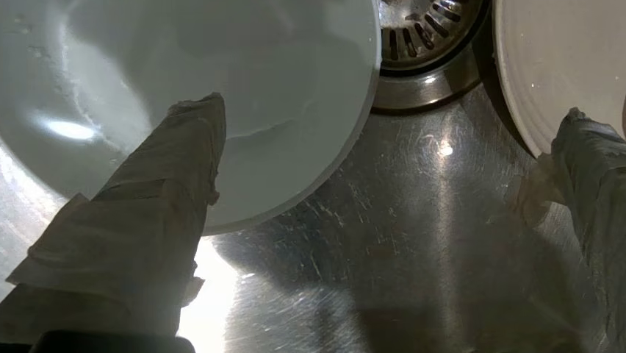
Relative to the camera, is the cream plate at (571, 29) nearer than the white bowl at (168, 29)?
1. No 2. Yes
1
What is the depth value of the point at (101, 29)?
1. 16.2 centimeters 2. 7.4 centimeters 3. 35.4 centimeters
1
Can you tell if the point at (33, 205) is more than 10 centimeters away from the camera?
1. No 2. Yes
2
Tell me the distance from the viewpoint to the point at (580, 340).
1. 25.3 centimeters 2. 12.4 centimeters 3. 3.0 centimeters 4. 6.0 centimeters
1
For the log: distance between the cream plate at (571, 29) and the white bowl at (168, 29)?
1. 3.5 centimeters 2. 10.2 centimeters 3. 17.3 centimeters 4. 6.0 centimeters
3
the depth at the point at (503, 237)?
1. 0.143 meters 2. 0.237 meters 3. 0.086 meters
2
